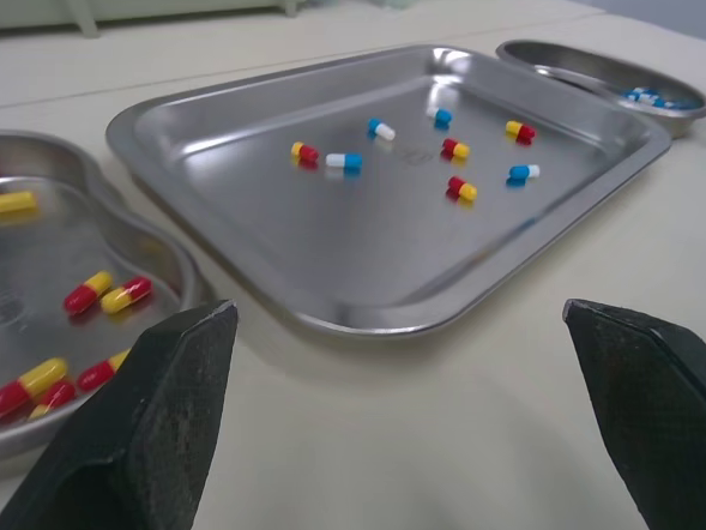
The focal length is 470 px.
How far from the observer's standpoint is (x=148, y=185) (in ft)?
0.665

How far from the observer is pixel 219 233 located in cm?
18.3

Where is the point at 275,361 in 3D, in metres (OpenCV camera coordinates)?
(-0.028, 0.035, 0.173)

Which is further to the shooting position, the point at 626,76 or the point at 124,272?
the point at 626,76

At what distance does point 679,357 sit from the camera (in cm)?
6.7

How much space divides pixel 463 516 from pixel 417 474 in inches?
0.70

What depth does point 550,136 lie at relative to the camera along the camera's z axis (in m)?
0.342

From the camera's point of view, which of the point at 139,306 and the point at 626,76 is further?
the point at 626,76

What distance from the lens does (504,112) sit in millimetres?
370

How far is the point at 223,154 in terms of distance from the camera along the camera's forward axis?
0.283m

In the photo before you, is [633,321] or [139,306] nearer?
[633,321]

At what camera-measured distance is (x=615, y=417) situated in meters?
0.082

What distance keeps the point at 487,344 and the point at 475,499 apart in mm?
66

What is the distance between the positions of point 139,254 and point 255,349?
66mm

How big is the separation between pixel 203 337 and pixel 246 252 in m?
0.098

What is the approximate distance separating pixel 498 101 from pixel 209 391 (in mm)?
368

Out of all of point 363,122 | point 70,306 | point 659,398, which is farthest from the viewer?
point 363,122

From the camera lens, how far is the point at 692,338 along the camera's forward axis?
70mm

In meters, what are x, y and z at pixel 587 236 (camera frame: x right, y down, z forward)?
(0.132, -0.016, 0.260)

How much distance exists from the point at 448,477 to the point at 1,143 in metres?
0.253

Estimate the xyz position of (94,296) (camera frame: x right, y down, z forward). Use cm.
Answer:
(-10.1, 1.2, 18.4)

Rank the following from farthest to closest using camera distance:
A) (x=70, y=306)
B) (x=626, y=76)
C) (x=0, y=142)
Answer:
(x=626, y=76) > (x=0, y=142) > (x=70, y=306)

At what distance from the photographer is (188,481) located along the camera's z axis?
0.072 metres
